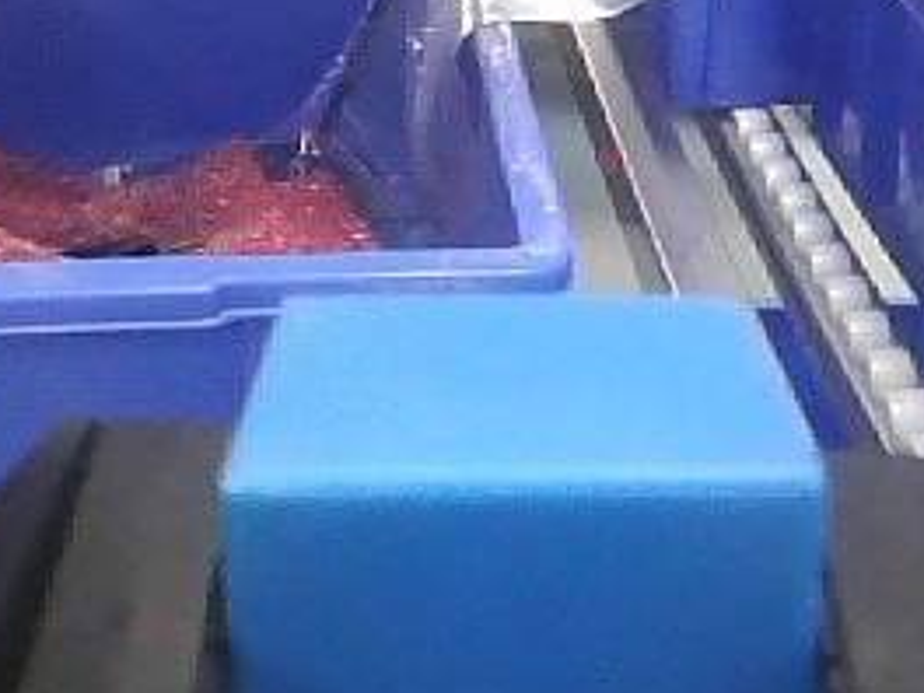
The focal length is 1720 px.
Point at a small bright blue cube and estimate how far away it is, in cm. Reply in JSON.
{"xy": [526, 631], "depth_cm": 9.6}
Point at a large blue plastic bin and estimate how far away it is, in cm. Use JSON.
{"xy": [22, 313], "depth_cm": 54.3}
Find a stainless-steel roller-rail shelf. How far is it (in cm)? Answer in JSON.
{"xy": [838, 285], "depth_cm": 88.3}
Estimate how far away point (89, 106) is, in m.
0.982
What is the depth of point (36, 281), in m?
0.549
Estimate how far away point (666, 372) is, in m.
0.103
